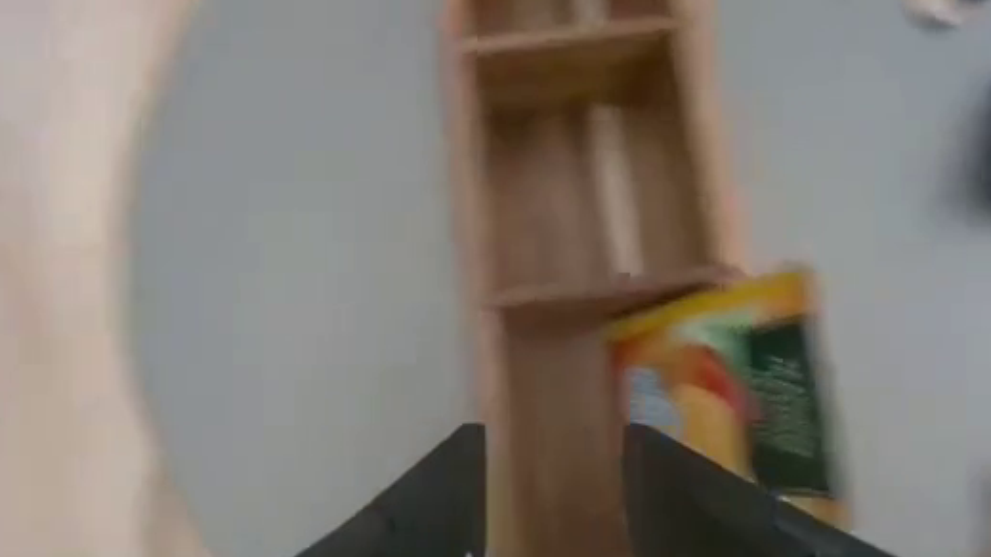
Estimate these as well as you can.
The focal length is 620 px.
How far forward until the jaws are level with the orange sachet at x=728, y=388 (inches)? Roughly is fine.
2 inches
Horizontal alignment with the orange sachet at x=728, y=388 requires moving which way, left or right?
right
